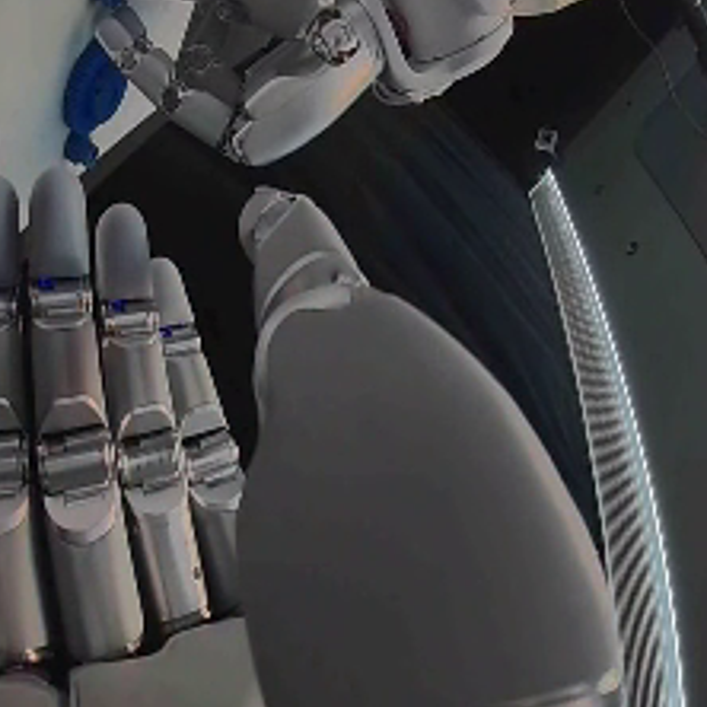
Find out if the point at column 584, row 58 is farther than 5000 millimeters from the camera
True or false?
false
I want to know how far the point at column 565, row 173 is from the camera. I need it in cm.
approximately 294.2 centimeters
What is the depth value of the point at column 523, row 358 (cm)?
approximately 195.4 centimeters
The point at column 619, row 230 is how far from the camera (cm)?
approximately 237.6 centimeters
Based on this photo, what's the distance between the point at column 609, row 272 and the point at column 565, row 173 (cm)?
approximately 90.6 centimeters
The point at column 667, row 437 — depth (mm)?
approximately 1720 millimeters
